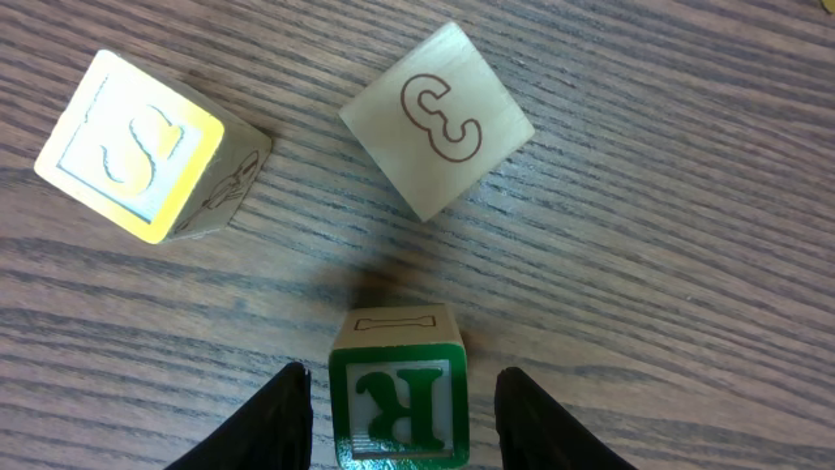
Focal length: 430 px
<question>Could you tell me the width of the pale cube (centimetres)?</question>
<answer>3.0</answer>
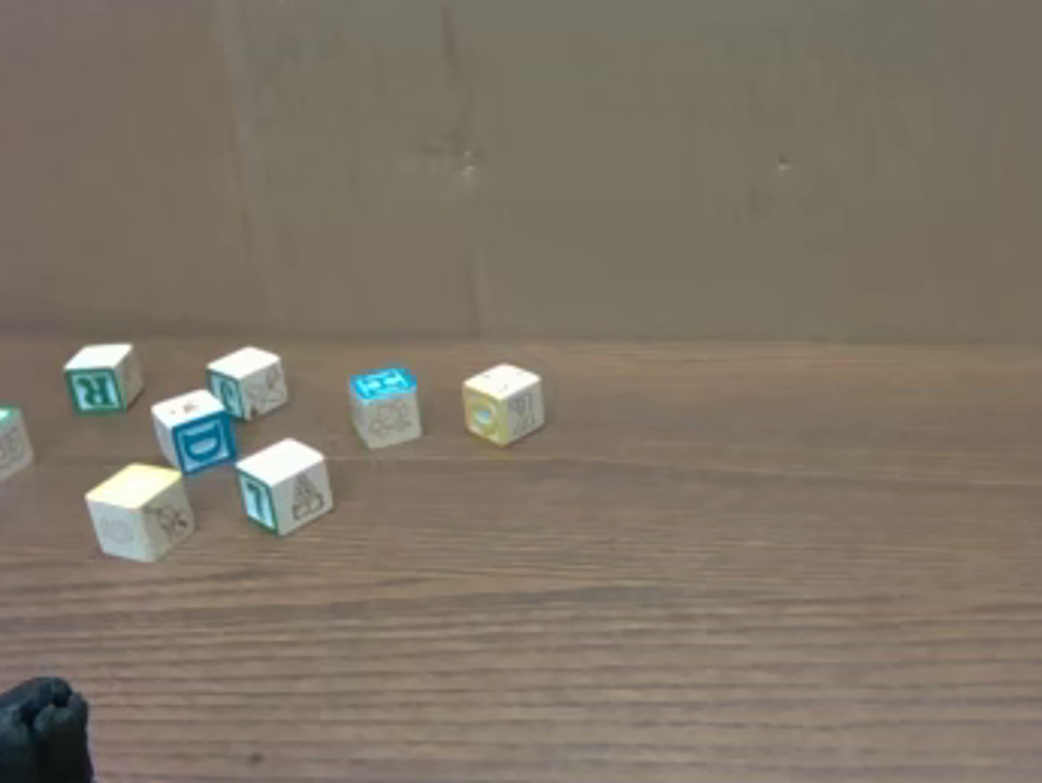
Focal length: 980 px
<question>Could you tell me the width of the cubes (centimetres)?</question>
<answer>3.8</answer>
